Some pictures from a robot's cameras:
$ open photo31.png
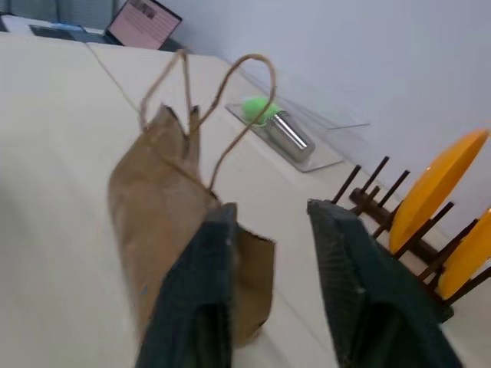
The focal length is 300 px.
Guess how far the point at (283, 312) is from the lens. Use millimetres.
approximately 293 millimeters
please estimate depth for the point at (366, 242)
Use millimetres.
approximately 71 millimeters
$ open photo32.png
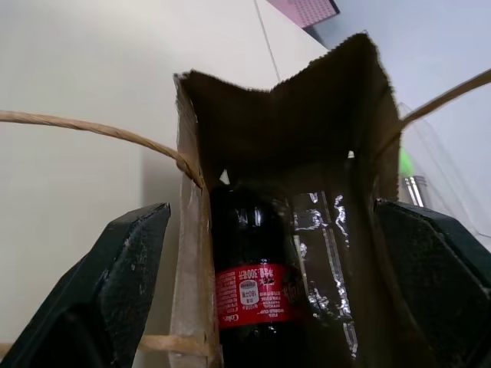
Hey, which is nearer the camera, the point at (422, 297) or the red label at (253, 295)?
the point at (422, 297)
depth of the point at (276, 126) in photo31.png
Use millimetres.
approximately 552 millimeters
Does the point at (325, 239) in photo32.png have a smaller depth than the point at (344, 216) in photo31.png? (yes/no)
no
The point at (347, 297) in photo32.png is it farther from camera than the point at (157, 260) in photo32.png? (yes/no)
yes
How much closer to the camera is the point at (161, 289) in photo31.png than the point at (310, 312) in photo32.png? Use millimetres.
97 millimeters
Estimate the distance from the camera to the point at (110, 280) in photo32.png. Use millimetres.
approximately 61 millimeters
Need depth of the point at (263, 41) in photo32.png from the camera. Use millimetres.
approximately 495 millimeters
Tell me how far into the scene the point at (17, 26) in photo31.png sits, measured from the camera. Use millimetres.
approximately 1005 millimeters
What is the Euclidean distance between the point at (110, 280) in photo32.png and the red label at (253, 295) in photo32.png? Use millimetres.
approximately 111 millimeters
